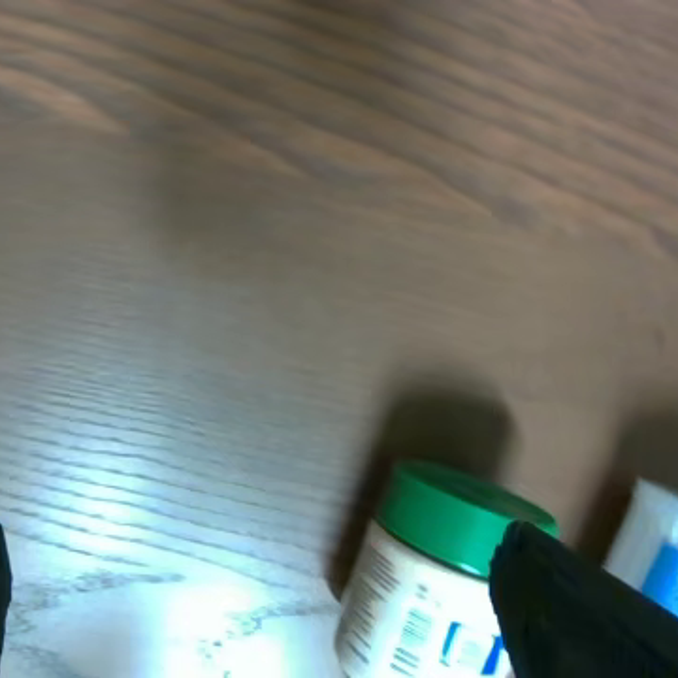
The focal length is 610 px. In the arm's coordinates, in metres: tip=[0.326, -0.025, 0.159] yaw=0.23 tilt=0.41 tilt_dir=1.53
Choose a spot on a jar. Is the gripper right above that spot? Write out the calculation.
Jar: at (420, 631)
Where the gripper would land: (206, 391)
Error right in the image ~ 0.074 m
Error up in the image ~ -0.077 m
Image right, in the arm's axes = (cos(yaw), sin(yaw)) = (cos(0.23), sin(0.23)) = (0.974, 0.228)
Image up, in the arm's axes = (-sin(yaw), cos(yaw)) = (-0.228, 0.974)
Move = error right * image right + error up * image up = 0.074 * (0.974, 0.228) + (-0.077) * (-0.228, 0.974) = (0.090, -0.058) m
Target = tip + move = (0.326, -0.025) + (0.090, -0.058) = (0.416, -0.083) m
Length of the move = sqrt(0.090**2 + (-0.058)**2) = 0.107 m
Lined up (within 0.02 m)? 0.107 >= 0.02, so no
